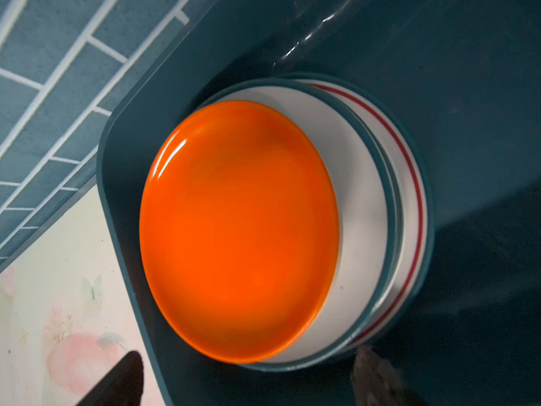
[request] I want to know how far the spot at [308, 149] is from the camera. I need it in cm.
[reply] 14.3 cm
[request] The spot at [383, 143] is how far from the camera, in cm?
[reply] 16.7 cm
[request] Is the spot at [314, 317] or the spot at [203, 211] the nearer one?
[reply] The spot at [314, 317]
